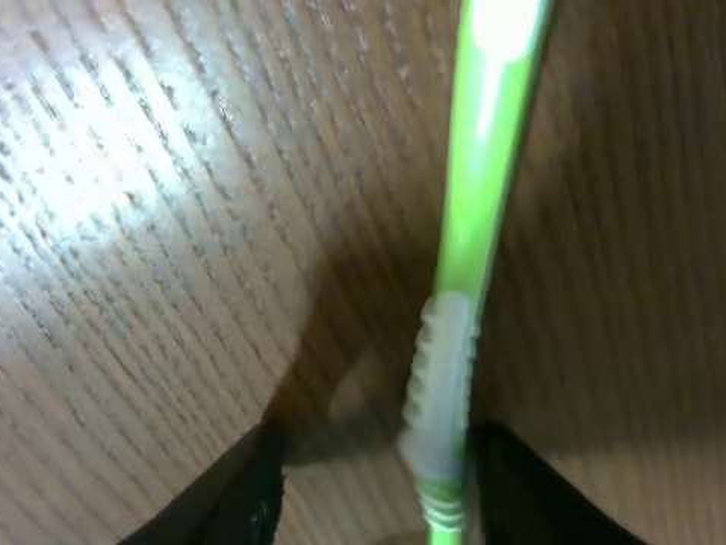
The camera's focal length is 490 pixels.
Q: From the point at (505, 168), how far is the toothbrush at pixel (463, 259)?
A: My estimate is 0.015m.
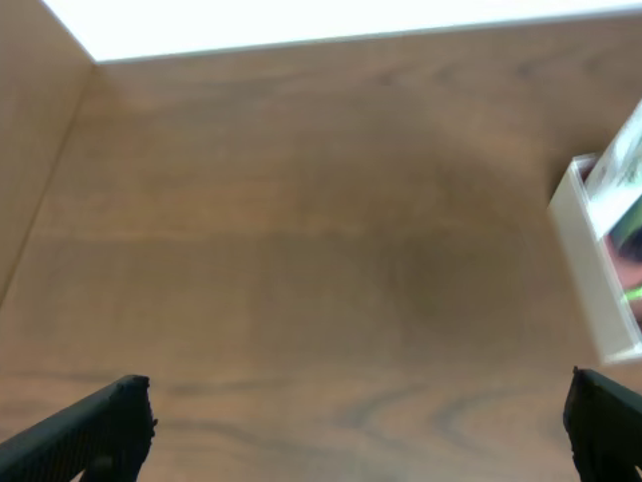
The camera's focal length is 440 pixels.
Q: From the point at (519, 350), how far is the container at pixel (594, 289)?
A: My estimate is 0.097m.
